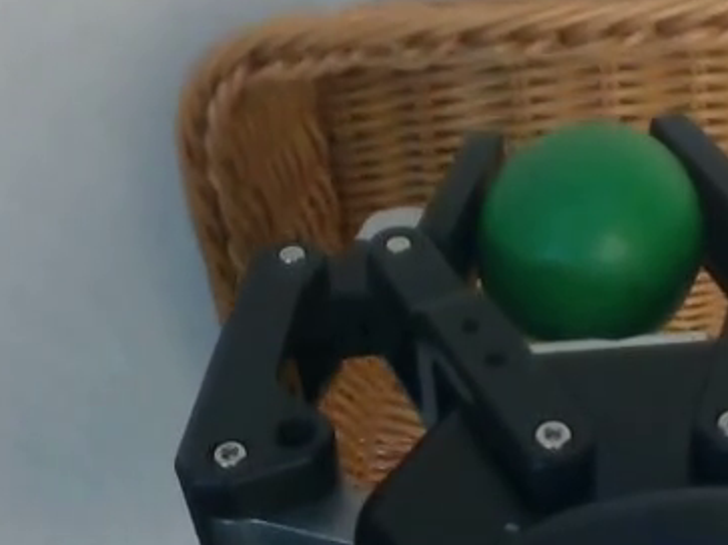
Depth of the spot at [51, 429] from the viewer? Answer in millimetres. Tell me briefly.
The spot at [51, 429] sits about 478 mm away.
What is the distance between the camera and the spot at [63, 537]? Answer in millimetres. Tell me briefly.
516 mm, roughly.
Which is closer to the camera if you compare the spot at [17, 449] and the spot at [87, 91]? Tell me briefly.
I'd say the spot at [87, 91].
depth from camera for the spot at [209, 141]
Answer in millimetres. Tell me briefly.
315 mm from the camera.
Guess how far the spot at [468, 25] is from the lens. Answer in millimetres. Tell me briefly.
Roughly 296 mm from the viewpoint.
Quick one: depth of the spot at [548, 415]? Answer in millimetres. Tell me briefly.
Close to 136 mm.
